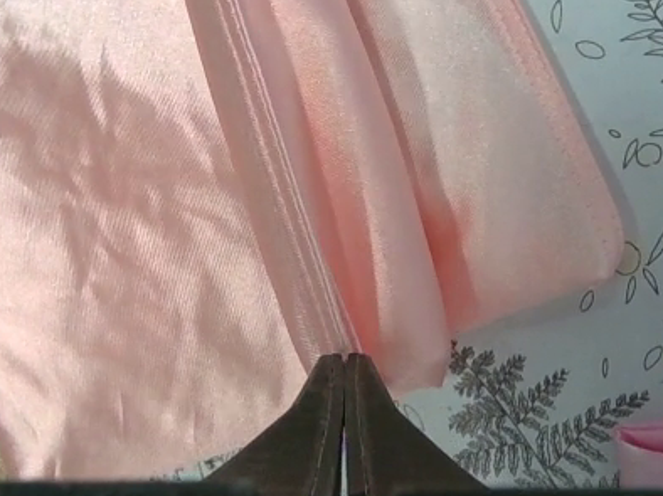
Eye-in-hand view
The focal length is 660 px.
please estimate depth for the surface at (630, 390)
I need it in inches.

About 6.7 inches from the camera.

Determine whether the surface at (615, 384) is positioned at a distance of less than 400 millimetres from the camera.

Yes

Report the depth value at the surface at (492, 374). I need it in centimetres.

Around 18.4 centimetres.

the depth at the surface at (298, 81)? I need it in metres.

The camera is 0.192 metres from the surface at (298, 81).

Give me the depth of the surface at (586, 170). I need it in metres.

I'd say 0.169 metres.

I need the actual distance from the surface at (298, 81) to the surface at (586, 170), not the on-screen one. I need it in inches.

Just about 3.3 inches.

